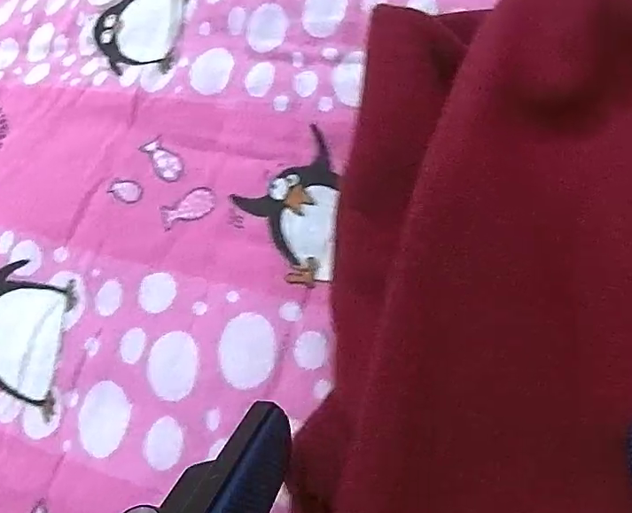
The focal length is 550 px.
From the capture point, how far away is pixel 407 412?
0.107 meters

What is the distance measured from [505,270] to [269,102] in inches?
4.89

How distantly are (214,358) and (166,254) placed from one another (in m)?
0.042

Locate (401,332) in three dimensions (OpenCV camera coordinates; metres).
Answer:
(0.018, 0.016, 0.113)

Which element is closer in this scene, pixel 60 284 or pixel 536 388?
pixel 536 388

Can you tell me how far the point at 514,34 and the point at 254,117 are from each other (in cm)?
10.4

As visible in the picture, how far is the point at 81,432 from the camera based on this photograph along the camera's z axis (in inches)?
6.04

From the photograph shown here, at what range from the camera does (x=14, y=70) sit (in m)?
0.233

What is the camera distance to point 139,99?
21.5 cm

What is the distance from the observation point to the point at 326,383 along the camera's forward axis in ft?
0.512

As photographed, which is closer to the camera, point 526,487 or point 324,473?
point 526,487

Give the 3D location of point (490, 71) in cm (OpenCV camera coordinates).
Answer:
(4.3, -4.9, 13.2)

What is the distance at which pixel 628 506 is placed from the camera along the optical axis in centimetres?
9.6

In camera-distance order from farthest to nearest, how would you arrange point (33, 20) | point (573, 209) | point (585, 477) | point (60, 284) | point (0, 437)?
point (33, 20) → point (60, 284) → point (0, 437) → point (573, 209) → point (585, 477)

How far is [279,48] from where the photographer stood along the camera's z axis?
0.211m

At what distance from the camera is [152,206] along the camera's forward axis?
0.194m

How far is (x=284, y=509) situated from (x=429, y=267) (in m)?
0.076
